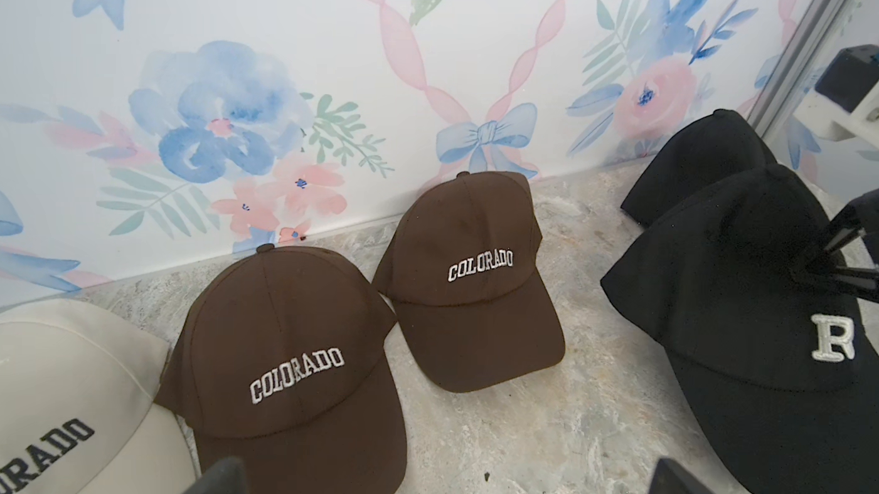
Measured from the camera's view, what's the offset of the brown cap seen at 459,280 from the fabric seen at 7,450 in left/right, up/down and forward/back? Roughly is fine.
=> 30 centimeters right, then 9 centimeters up, then 15 centimeters forward
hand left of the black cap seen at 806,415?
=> Yes
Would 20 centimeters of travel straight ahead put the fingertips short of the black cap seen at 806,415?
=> No
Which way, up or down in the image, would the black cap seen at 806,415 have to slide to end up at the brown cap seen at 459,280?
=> Up
